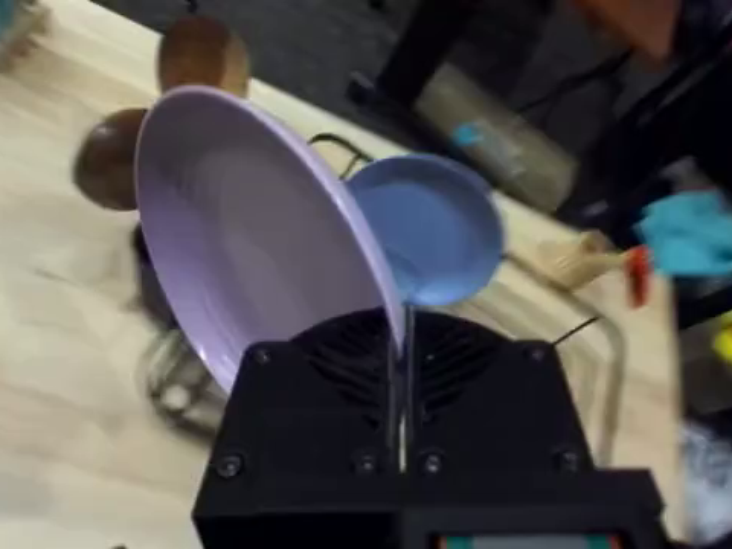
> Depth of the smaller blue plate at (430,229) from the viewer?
0.57 meters
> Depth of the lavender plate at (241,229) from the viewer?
0.25 meters
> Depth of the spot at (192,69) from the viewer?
0.41 meters
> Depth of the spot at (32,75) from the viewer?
0.57 meters
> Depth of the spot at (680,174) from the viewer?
2.38 meters
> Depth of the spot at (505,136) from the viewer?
2.09 meters
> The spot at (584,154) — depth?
2.46 meters
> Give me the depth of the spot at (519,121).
2.16 meters
